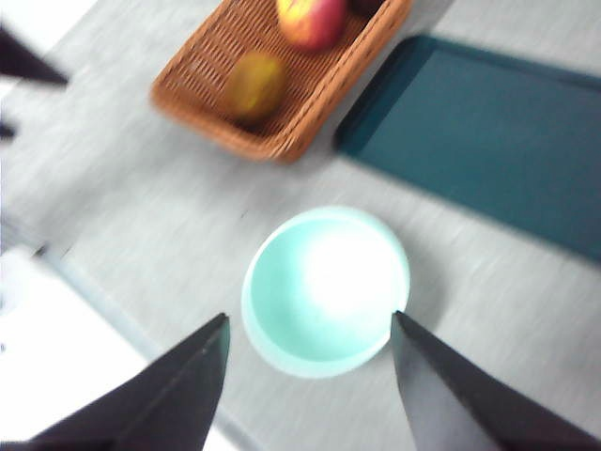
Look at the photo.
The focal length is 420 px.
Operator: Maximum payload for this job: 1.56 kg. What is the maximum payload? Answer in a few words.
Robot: 1.56 kg
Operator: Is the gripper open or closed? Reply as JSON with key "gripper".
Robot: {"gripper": "open"}
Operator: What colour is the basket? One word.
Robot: Brown
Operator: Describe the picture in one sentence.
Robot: An empty pale mint bowl sits on a grey surface between a brown basket of fruit and a dark flat tray, with dark gripper fingers at the bottom edge.
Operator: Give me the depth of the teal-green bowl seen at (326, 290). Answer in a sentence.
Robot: Measured from the camera, the teal-green bowl seen at (326, 290) is 35.9 cm away.
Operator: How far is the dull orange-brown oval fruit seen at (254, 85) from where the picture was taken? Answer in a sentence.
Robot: From the look of it, the dull orange-brown oval fruit seen at (254, 85) is 41.6 cm from the camera.
